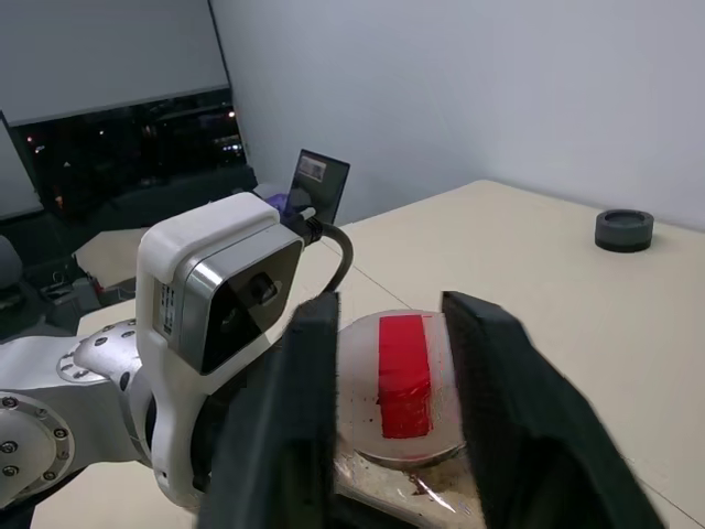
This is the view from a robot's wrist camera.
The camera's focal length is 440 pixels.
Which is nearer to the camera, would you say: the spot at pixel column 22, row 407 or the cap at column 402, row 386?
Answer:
the cap at column 402, row 386
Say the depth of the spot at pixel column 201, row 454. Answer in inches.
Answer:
6.2 in
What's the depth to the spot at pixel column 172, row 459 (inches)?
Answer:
6.0 in
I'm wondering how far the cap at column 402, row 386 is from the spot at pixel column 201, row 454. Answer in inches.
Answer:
3.6 in
